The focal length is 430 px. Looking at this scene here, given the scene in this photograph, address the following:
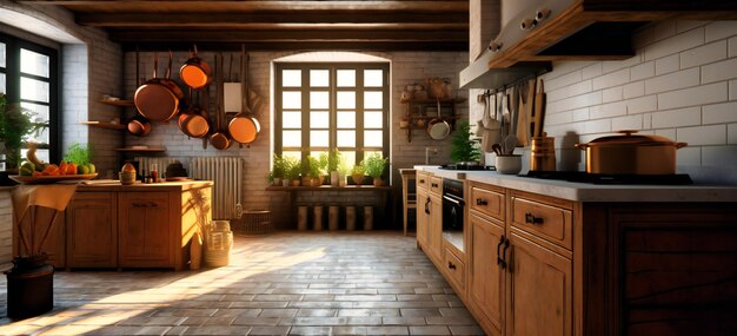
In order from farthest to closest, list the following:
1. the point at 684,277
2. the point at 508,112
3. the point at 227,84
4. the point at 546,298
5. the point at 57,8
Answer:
the point at 227,84 → the point at 57,8 → the point at 508,112 → the point at 546,298 → the point at 684,277

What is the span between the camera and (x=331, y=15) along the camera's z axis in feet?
18.3

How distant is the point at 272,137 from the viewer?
6.86 m

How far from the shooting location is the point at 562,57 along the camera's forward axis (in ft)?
7.70

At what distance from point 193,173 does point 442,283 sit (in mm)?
4562

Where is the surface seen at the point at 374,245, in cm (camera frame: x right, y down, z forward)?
(8, 96, 531)

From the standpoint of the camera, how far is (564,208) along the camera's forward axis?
5.14 ft

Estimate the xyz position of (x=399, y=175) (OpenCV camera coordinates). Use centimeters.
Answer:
(50, 11, 680)

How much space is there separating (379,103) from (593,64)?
15.3ft

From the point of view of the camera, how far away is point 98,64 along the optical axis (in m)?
6.11

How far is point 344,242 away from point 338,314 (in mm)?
2657

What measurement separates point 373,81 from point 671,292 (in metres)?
6.02

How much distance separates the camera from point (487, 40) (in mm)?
4016

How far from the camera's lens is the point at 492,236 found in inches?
92.3

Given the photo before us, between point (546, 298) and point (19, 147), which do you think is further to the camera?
point (19, 147)

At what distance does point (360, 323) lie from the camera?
8.96 ft

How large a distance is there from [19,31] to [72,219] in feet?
8.94

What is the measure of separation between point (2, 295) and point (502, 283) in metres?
3.71

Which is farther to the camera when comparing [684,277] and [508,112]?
[508,112]

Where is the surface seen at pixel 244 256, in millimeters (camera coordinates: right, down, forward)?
(-1362, 968, 4699)

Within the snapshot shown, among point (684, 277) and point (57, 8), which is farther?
point (57, 8)

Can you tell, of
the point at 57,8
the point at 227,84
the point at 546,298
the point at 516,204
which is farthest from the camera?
the point at 227,84

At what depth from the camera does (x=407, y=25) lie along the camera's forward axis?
5598 mm
